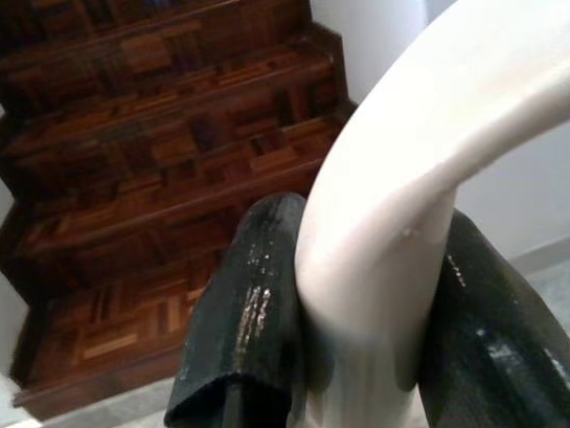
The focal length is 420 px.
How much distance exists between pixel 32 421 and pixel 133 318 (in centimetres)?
27.7

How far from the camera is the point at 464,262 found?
0.211ft

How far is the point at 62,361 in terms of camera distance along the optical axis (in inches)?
34.74

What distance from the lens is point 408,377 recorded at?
71 millimetres

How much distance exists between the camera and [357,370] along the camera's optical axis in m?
0.065

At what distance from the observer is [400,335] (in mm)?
62

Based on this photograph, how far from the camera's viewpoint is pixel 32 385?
855mm

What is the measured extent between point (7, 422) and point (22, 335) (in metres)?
0.171

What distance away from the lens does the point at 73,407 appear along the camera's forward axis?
2.885 ft

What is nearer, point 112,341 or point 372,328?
point 372,328

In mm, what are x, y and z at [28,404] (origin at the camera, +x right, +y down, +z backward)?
(-511, 379, -851)

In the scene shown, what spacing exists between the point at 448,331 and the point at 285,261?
0.025 metres

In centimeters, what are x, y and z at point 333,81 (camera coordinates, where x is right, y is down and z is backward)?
(12.4, -34.5, -109.4)

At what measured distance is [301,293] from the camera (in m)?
0.061

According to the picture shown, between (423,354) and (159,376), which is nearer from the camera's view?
(423,354)
